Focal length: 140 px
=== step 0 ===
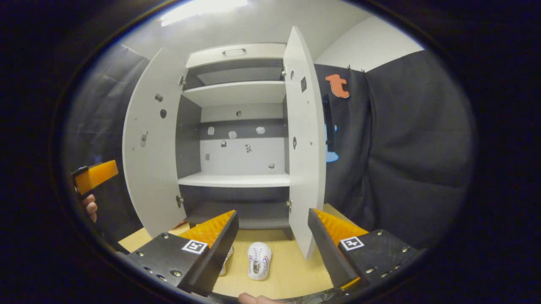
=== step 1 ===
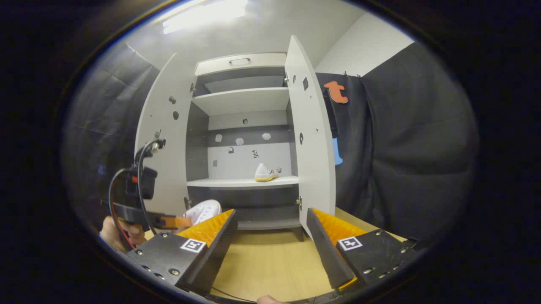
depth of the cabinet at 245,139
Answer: The depth is 82.2 cm.
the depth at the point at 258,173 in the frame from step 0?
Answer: About 79.4 cm from the camera.
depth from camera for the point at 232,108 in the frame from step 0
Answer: The point at 232,108 in the frame from step 0 sits about 77.2 cm away.
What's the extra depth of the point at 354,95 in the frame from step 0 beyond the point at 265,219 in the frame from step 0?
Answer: It's 41.1 cm farther away.
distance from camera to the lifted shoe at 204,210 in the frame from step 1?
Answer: Roughly 30.6 cm.
